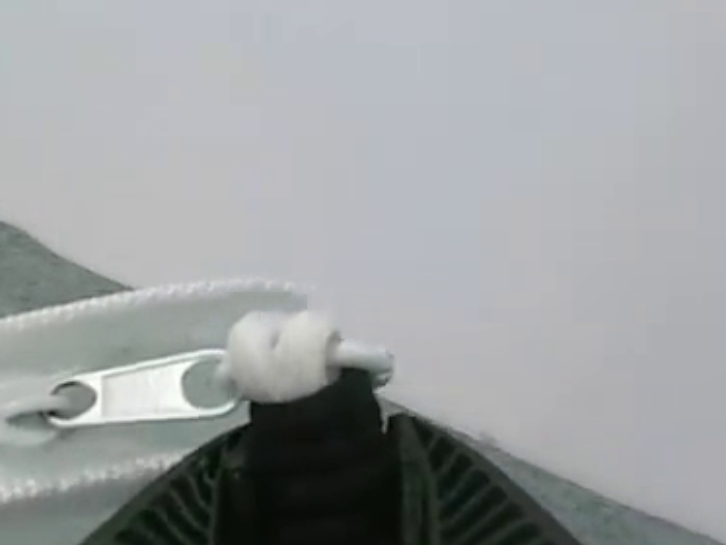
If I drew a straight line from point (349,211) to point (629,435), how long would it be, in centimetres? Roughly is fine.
18 cm
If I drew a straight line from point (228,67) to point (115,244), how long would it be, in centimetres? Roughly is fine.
12 cm
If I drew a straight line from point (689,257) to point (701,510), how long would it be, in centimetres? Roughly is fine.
13 cm
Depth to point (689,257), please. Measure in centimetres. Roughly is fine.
41 cm
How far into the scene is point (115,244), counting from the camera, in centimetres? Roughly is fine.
48 cm
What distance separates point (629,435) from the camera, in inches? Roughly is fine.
17 in
